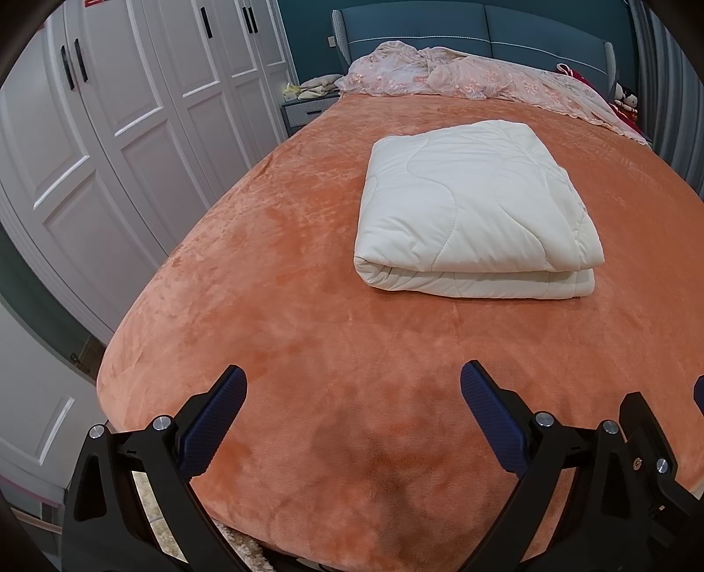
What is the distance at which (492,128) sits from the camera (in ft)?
0.922

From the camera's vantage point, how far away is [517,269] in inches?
8.07

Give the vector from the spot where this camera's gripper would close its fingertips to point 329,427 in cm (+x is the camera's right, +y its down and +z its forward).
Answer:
(-1.8, 7.7, 6.3)

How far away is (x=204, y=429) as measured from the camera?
2.79 inches

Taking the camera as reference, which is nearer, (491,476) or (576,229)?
(491,476)

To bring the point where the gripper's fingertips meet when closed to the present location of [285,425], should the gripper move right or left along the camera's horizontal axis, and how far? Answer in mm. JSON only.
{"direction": "left", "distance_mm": 55}

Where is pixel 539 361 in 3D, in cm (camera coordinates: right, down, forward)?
(17.0, 6.8, 19.6)

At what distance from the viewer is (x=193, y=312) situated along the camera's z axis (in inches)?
11.74

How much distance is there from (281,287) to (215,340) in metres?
0.099

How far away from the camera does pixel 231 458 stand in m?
0.180

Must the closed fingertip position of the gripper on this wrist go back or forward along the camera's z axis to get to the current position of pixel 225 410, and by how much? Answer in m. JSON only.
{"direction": "back", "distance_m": 0.043}

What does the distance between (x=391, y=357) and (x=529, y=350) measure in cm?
13.2

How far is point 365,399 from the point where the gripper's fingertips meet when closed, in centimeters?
9.6

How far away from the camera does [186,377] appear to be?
0.234 metres

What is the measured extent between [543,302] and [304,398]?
25.7 centimetres

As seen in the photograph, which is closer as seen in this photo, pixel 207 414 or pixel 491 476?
pixel 207 414

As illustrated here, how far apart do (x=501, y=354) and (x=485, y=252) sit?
0.304 ft

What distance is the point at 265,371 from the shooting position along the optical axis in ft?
0.769

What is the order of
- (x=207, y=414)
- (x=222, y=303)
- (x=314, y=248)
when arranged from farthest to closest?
1. (x=314, y=248)
2. (x=222, y=303)
3. (x=207, y=414)

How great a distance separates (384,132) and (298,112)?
126.4 centimetres

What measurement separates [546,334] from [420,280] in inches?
5.56

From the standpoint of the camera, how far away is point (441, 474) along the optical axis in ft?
0.510

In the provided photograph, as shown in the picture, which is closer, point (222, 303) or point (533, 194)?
point (533, 194)

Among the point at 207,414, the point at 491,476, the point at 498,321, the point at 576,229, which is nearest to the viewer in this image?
the point at 207,414

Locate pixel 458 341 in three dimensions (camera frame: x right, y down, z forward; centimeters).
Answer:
(9.6, 5.0, 22.9)

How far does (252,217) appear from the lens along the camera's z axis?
429 millimetres

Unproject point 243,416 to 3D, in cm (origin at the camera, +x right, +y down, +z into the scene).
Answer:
(-9.6, 11.5, 20.5)
